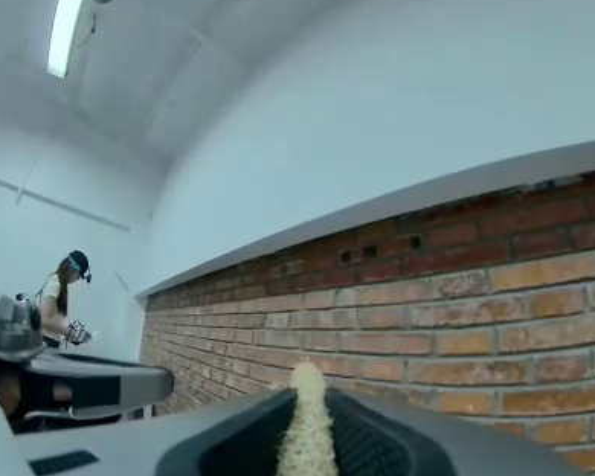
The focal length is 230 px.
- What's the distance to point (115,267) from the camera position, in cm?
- It's roughly 205.5 centimeters from the lens.
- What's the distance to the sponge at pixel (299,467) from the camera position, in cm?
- It's roughly 6.7 centimeters from the lens.
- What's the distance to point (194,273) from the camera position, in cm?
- It's roughly 110.8 centimeters from the lens.
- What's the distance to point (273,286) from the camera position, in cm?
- It's roughly 79.1 centimeters from the lens.
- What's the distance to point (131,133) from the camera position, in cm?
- It's roughly 232.3 centimeters from the lens.
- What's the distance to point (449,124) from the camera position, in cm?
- It's roughly 39.7 centimeters from the lens.
